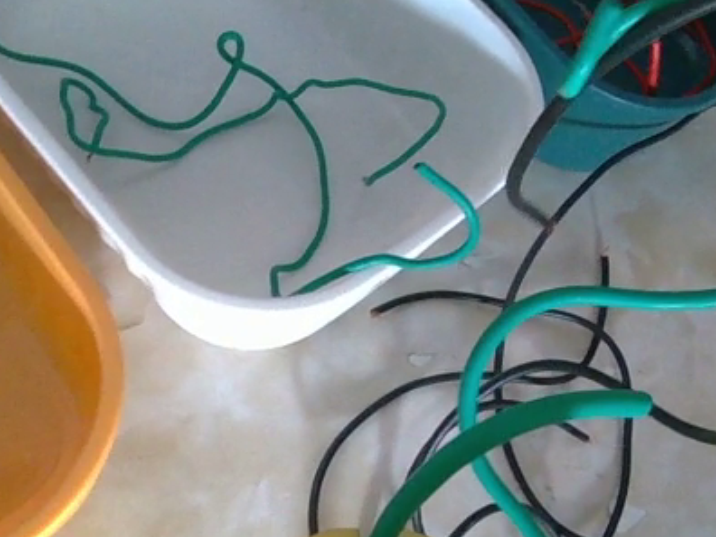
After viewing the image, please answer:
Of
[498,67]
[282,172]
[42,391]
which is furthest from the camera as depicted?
[282,172]

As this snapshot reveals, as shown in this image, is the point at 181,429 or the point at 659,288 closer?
the point at 181,429

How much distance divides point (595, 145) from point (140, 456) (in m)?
0.22

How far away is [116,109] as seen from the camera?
29.1 centimetres

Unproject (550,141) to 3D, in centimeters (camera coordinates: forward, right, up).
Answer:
(30.6, 8.2, 5.4)

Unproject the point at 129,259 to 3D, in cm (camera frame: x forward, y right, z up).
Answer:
(21.7, -6.9, 0.3)

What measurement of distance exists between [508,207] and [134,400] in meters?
0.17

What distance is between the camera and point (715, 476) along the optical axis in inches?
10.82

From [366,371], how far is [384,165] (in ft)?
0.30

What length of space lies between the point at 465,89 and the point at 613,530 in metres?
0.18

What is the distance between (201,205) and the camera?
280 mm

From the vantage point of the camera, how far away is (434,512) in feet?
0.81

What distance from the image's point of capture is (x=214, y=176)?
0.943 ft

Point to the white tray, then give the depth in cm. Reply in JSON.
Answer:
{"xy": [254, 317], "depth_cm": 20.3}

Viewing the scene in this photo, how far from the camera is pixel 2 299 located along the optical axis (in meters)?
0.25

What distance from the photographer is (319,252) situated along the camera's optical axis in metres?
0.28

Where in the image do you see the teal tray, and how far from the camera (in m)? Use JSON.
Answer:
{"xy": [650, 127], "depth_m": 0.283}

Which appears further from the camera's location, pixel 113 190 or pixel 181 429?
pixel 113 190

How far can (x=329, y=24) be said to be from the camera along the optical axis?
0.33 m
